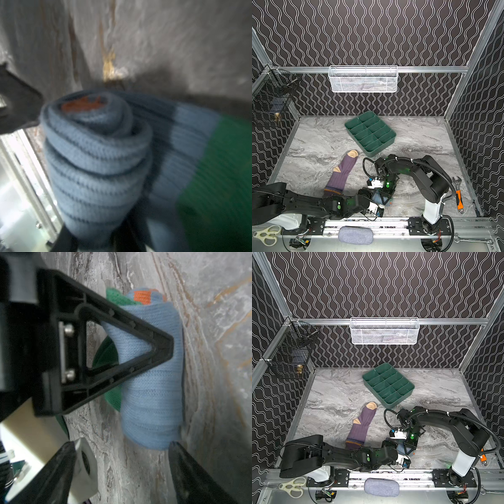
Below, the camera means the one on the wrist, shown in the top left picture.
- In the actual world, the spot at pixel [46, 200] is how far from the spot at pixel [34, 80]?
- roughly 5.3 in
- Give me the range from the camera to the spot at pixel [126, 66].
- roughly 2.5 in
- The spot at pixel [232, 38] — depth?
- roughly 2.0 in
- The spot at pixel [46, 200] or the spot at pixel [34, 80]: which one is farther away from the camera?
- the spot at pixel [46, 200]
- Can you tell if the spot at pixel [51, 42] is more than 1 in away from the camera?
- yes
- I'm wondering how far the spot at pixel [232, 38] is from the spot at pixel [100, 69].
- roughly 1.9 in
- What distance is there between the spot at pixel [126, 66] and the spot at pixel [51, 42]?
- roughly 1.8 in
